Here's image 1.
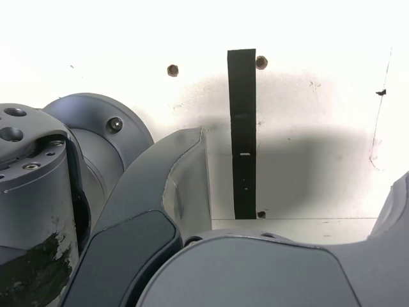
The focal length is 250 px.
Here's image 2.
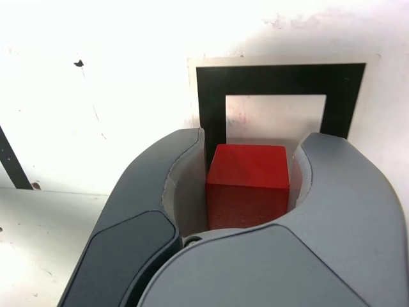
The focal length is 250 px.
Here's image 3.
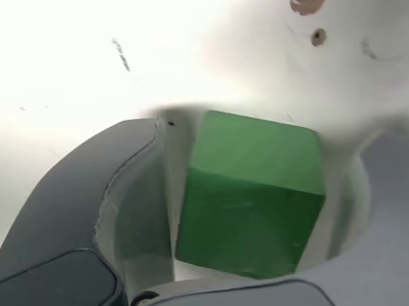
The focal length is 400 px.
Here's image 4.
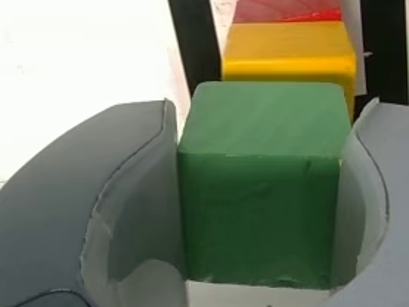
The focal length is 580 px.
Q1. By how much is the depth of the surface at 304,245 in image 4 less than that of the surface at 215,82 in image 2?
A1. 3.5 cm

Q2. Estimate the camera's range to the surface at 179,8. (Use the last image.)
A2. 25.2 cm

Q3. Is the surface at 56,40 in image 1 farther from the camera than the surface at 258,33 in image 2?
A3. yes

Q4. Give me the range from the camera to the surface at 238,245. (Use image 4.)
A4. 12.6 cm

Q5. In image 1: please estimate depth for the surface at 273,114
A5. 19.3 cm

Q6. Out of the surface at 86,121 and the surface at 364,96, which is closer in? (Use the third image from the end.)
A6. the surface at 364,96

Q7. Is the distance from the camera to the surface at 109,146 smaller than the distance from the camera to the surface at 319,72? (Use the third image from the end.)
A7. no

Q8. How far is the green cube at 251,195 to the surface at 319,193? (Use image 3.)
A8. 1.9 cm

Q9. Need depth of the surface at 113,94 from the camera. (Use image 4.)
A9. 27.7 cm

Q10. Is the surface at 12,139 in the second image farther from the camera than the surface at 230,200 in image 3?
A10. yes

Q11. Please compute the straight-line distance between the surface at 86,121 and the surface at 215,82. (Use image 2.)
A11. 10.3 cm

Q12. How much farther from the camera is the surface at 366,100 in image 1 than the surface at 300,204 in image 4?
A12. 6.4 cm

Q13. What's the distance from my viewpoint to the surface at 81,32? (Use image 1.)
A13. 17.9 cm

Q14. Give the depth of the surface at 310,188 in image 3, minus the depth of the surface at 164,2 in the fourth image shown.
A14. -13.1 cm

